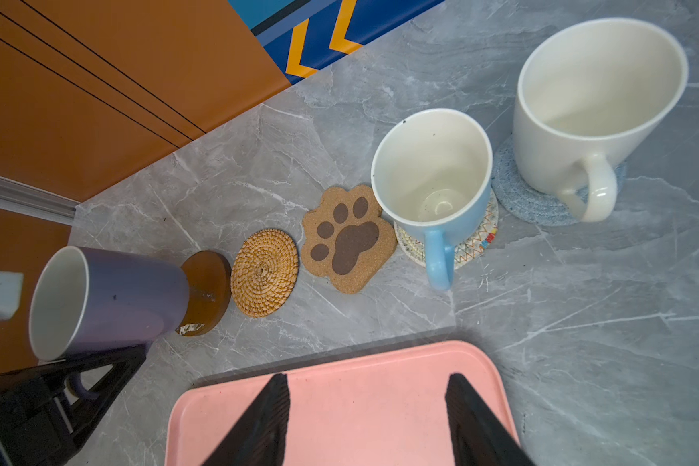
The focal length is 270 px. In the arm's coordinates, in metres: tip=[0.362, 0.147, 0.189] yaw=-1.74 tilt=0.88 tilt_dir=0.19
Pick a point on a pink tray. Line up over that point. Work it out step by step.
Pink tray: pixel (368, 428)
Where the gripper would land: (442, 353)
Error right in the image: about -0.074 m
Error up in the image: about -0.061 m
Image right, in the arm's axes = (cos(yaw), sin(yaw)) = (cos(-1.74), sin(-1.74)) = (-0.168, -0.986)
Image up, in the arm's axes = (-sin(yaw), cos(yaw)) = (0.986, -0.168)
Move = error right * image right + error up * image up = -0.074 * (-0.168, -0.986) + (-0.061) * (0.986, -0.168) = (-0.048, 0.083) m
Target = tip + move = (0.362, 0.147) + (-0.048, 0.083) = (0.314, 0.230) m
Distance to move = sqrt((-0.048)^2 + 0.083^2) = 0.096 m
Lined up before moving (within 0.02 m)? 0.096 >= 0.02, so no
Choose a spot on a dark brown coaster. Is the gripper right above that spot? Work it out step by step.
Dark brown coaster: pixel (350, 244)
Where the gripper would land: (442, 353)
Error right in the image: about -0.094 m
Error up in the image: about 0.108 m
Image right, in the arm's axes = (cos(yaw), sin(yaw)) = (cos(-1.74), sin(-1.74)) = (-0.168, -0.986)
Image up, in the arm's axes = (-sin(yaw), cos(yaw)) = (0.986, -0.168)
Move = error right * image right + error up * image up = -0.094 * (-0.168, -0.986) + 0.108 * (0.986, -0.168) = (0.122, 0.075) m
Target = tip + move = (0.362, 0.147) + (0.122, 0.075) = (0.484, 0.222) m
Distance to move = sqrt(0.122^2 + 0.075^2) = 0.143 m
Lined up (within 0.02 m)? 0.143 >= 0.02, so no
